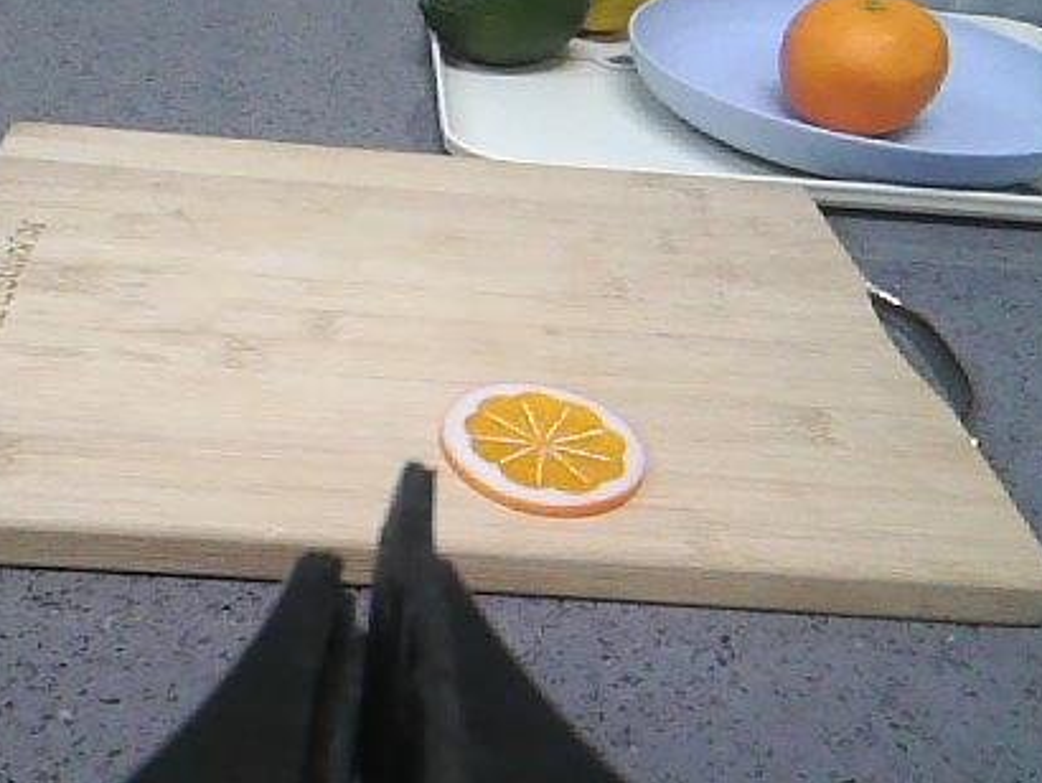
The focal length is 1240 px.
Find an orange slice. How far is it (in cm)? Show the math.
Location: (550, 451)
Edge pixels: (444, 429), (643, 469)
Apparent size = √((643 − 444)² + (469 − 429)²) = 203 px
Actual size ≈ 5.7 cm
Distance = focal length × actual size / apparent size = 1240 × 5.7 / 203 = 34.8 cm
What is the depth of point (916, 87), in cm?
57.0
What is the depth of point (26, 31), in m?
0.642
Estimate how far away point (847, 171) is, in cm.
54.5
